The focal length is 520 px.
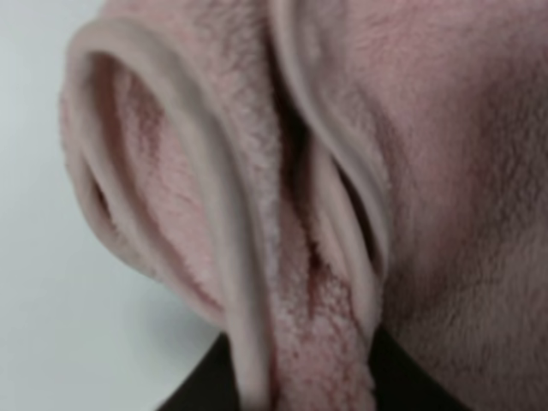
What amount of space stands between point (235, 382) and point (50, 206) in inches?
3.48

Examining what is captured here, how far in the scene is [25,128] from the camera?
142mm

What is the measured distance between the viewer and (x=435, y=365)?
142 mm

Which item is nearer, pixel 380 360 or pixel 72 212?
pixel 380 360

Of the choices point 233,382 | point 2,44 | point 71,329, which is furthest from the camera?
point 71,329

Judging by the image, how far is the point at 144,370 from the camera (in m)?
0.164

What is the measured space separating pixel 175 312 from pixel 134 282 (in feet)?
0.052

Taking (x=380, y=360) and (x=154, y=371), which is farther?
(x=154, y=371)

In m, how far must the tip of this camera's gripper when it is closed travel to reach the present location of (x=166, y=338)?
0.056

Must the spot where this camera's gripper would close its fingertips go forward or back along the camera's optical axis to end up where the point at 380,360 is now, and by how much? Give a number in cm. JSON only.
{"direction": "back", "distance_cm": 3.2}

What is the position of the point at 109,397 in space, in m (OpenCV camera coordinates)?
(-0.053, 0.059, 0.165)

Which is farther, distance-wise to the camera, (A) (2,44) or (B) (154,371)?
(B) (154,371)

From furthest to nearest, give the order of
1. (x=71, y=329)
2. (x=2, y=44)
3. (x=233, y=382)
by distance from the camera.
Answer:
(x=71, y=329) > (x=2, y=44) > (x=233, y=382)

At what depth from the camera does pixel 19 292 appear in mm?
151

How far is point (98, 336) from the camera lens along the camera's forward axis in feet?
0.522

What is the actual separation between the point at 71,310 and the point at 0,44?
7.6 centimetres

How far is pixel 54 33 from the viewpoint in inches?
5.39

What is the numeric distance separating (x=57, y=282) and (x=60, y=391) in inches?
1.43

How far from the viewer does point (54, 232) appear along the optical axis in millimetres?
149

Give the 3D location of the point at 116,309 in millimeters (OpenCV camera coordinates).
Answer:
(-49, 30, 158)

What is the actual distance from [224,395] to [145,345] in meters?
0.086

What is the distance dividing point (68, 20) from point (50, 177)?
0.138 feet

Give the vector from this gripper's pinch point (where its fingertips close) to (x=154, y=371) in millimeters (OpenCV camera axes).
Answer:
(-42, 21, 41)

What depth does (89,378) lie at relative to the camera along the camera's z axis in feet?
0.532

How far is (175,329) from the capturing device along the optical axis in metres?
0.162

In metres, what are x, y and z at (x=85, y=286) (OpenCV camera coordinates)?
(-0.057, 0.023, 0.154)

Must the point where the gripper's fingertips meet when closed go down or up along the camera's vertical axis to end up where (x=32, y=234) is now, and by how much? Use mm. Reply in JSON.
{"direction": "up", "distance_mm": 23}
